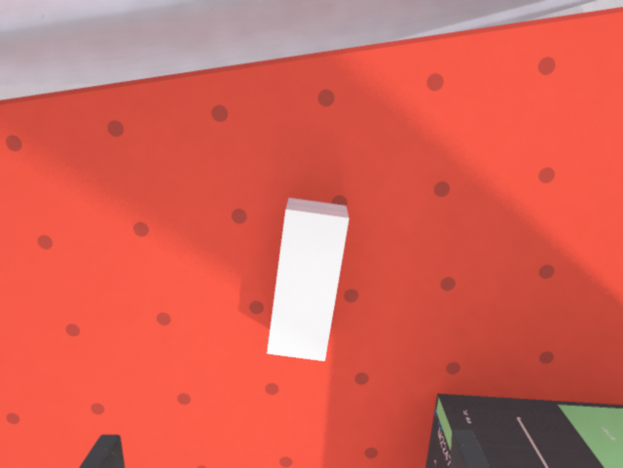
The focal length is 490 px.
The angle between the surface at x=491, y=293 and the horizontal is 0 degrees.
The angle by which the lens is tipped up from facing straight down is 17 degrees.
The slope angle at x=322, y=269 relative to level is 0 degrees.
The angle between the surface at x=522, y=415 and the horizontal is 90 degrees.
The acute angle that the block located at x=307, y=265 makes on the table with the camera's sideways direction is 82 degrees.
